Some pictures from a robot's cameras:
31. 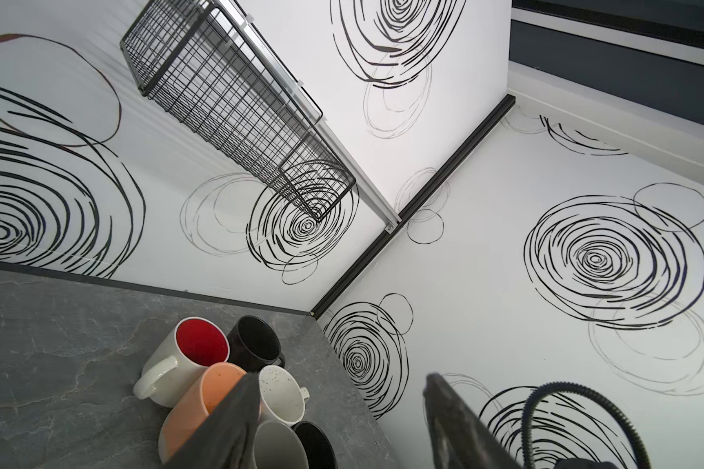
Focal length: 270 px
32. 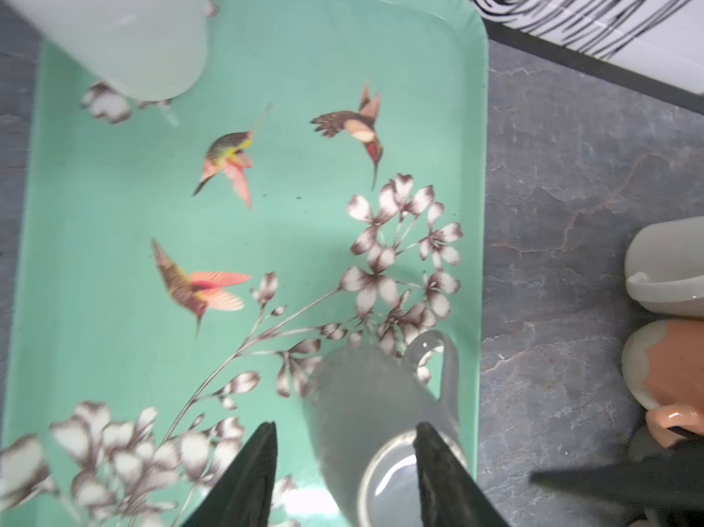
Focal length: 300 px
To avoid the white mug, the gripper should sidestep left.
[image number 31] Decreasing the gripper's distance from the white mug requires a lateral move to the left.
